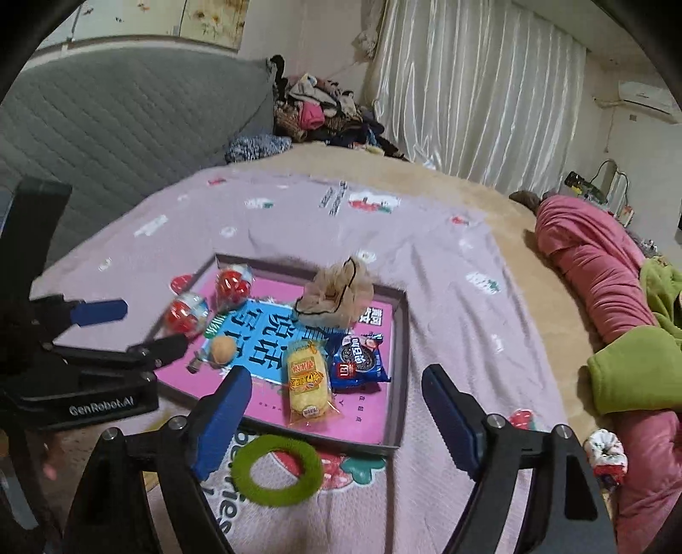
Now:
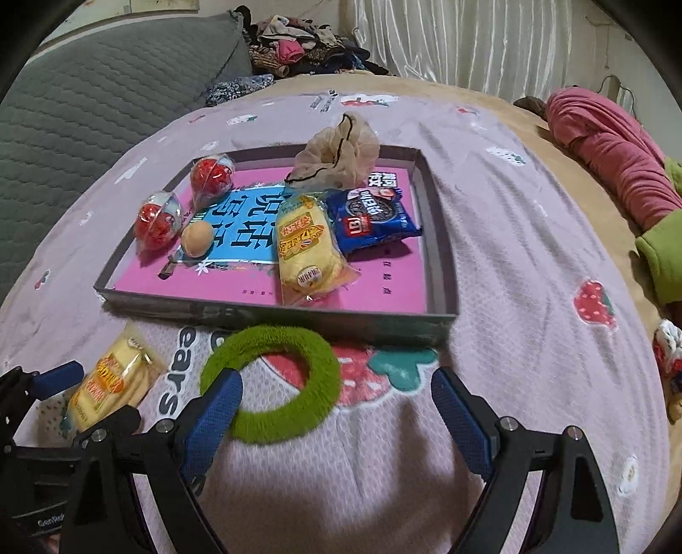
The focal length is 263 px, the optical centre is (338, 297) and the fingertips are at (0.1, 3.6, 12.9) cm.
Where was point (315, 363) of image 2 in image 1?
[308, 466]
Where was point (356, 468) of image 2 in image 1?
[327, 525]
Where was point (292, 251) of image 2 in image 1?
[300, 389]
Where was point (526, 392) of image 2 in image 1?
[441, 494]
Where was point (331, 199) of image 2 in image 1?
[329, 342]
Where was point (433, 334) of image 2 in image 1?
[384, 453]
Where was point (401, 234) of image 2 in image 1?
[375, 381]
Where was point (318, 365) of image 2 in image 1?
[310, 468]
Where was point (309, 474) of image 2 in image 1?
[299, 526]
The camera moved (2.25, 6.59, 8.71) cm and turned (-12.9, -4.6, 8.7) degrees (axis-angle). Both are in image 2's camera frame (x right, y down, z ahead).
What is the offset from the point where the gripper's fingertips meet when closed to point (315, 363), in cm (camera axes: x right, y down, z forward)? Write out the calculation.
Same point in image 1: (308, 466)
Lens distortion: noticeable, but triangulation still works here
Corrected for the turn = (308, 466) rotated by (12.9, 4.6, -8.7) degrees = (350, 392)
Disparity in x = 350 - 315 = 35 px
Pixels from centre = 350 - 338 = 12 px
Depth = (focal length × move right - pixels from centre × move ahead) / disparity = (263 × 2.25 - 12 × 8.71) / 35 = (591.75 - 104.52) / 35 = 487.23 / 35 = 13.9 cm
Right of the camera = (x - centre x) × depth / focal length = (315 - 338) × 13.9 / 263 = -1.2 cm
Down from the camera = (y - centre y) × depth / focal length = (363 - 297) × 13.9 / 263 = 3.5 cm
From the fingertips = (right, down, depth) - fingertips = (-1.2, 3.5, 13.9) - (0.1, 3.6, 12.9) = (-1.3, -0.1, 1.0) cm
Between the fingers? maybe
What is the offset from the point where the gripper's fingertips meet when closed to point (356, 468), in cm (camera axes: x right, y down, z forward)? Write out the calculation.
Same point in image 1: (327, 525)
Lens distortion: too large to triangulate
Estimated depth ≈ 11.1 cm
Right of the camera ≈ 0.9 cm
Down from the camera ≈ 8.6 cm
From the fingertips = (right, down, depth) - fingertips = (0.9, 8.6, 11.1) - (0.1, 3.6, 12.9) = (0.8, 5.0, -1.8) cm
Between the fingers? no
